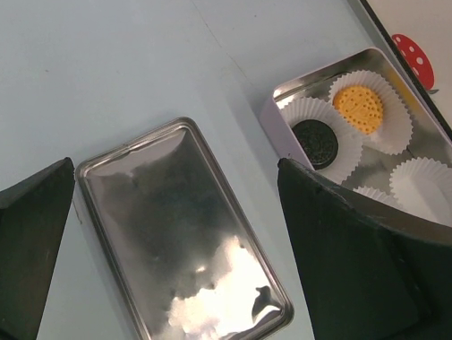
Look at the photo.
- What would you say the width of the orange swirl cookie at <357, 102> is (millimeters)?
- Around 47 millimeters.
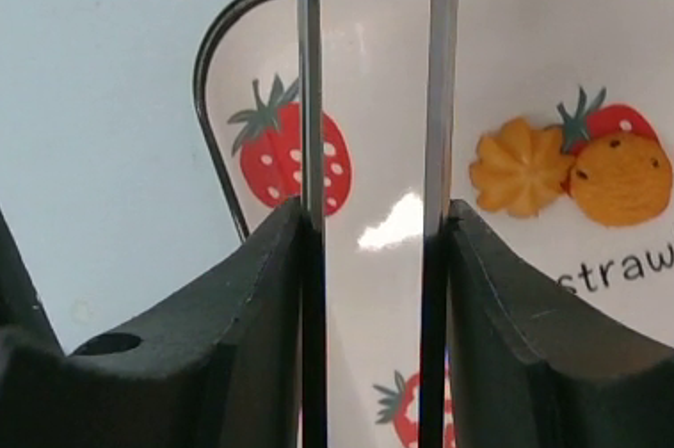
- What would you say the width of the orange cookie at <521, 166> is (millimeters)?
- Around 37 millimeters.
